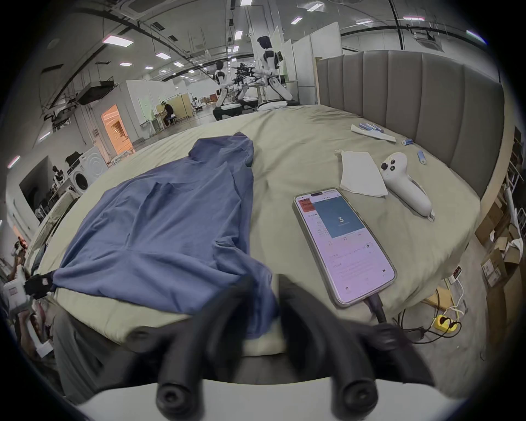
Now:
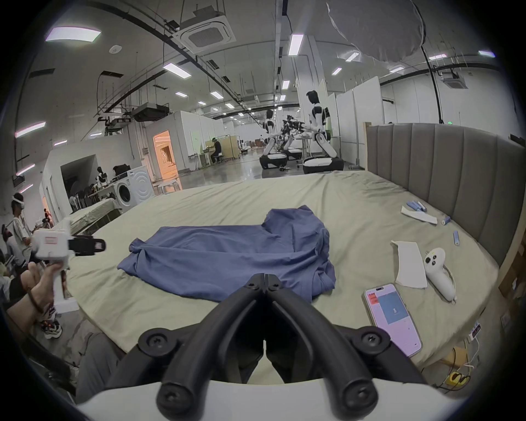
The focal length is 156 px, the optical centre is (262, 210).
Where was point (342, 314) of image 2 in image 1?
[263, 227]
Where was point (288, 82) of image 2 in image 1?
[240, 32]
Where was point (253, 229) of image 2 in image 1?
[179, 162]
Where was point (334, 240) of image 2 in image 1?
[266, 155]
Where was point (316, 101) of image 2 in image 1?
[268, 46]
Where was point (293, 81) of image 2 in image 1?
[246, 30]
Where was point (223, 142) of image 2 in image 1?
[175, 102]
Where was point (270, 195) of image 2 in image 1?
[208, 133]
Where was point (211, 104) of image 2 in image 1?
[158, 66]
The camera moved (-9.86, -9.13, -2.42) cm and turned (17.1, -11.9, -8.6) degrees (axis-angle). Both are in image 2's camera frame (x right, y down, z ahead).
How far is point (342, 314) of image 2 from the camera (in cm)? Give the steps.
In image 1: (263, 227)
Lens distortion: too large to triangulate
Depth ≈ 19.5 cm
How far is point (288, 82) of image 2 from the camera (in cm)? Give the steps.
In image 1: (240, 32)
Lens distortion: too large to triangulate
Depth ≈ 554.4 cm
